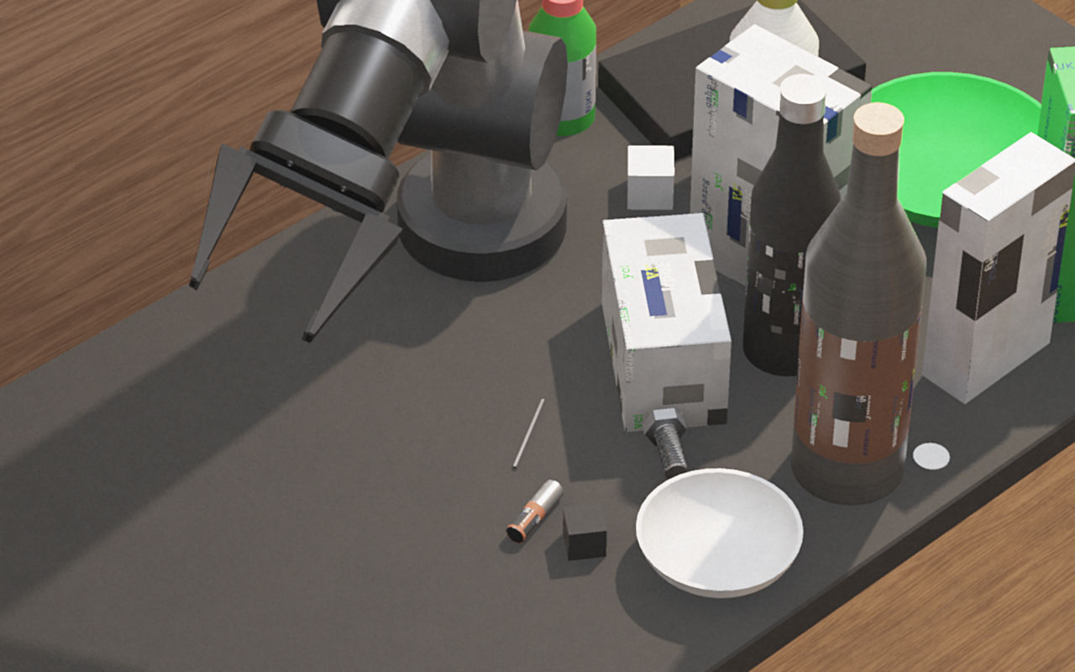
Which is farther out, the block near (x=650, y=177) or the bottle near (x=860, y=328)?
Options: the bottle | the block
the block

Compute the depth of the battery near (x=534, y=511) in camera coordinates.
Options: 2.12 metres | 1.16 metres
2.12 metres

Tell me how far into the scene pixel (x=345, y=349) sits, measured from the camera.
Options: 1.09 metres | 2.25 metres | 0.53 metres
2.25 metres

When you look at this picture and think about how far things are from the camera, which would you say is nearer, pixel (x=171, y=569) or pixel (x=868, y=48)?
Options: pixel (x=868, y=48) | pixel (x=171, y=569)
pixel (x=171, y=569)

